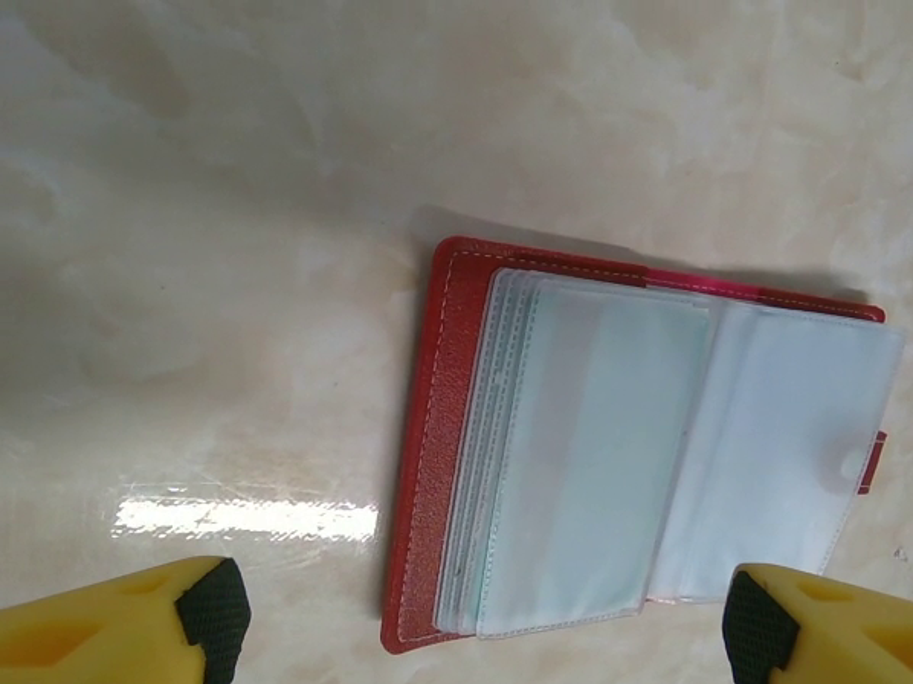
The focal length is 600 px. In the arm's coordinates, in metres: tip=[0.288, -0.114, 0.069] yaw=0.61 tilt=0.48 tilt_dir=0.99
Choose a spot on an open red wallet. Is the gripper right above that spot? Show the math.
Open red wallet: pixel (435, 474)
Where the gripper would land: (379, 454)
Error right in the picture ≈ 0.011 m
Error up in the picture ≈ -0.004 m
Picture right, in the arm's axes = (cos(yaw), sin(yaw)) = (cos(0.61), sin(0.61)) = (0.820, 0.573)
Picture up, in the arm's axes = (-sin(yaw), cos(yaw)) = (-0.573, 0.820)
Move = error right × picture right + error up × picture up = 0.011 × (0.820, 0.573) + (-0.004) × (-0.573, 0.820) = (0.011, 0.003) m
New position = tip + move = (0.288, -0.114) + (0.011, 0.003) = (0.299, -0.111) m
Distance to move = √(0.011² + 0.003²) = 0.011 m
Lined up (within 0.02 m)? 0.011 < 0.02, so yes
